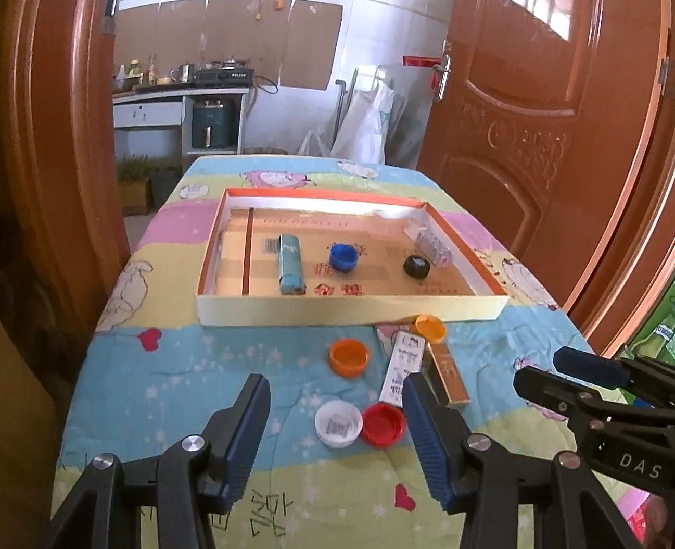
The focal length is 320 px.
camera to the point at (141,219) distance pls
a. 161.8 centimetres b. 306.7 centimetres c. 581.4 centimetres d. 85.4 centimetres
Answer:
a
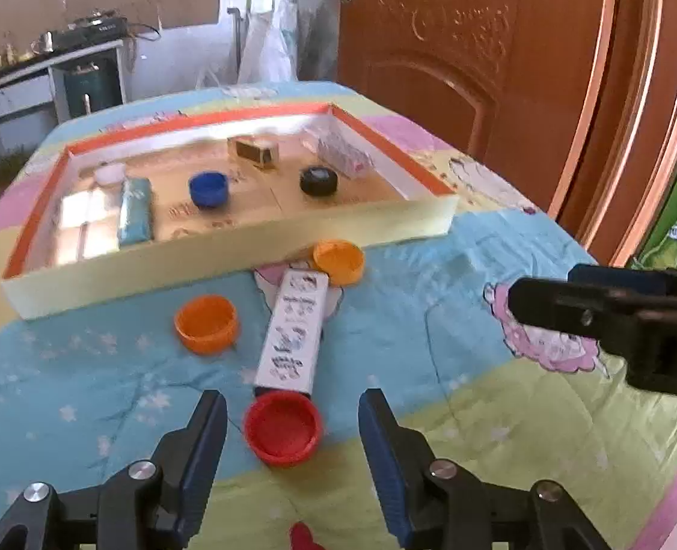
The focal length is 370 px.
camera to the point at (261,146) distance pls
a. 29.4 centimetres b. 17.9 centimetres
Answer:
a
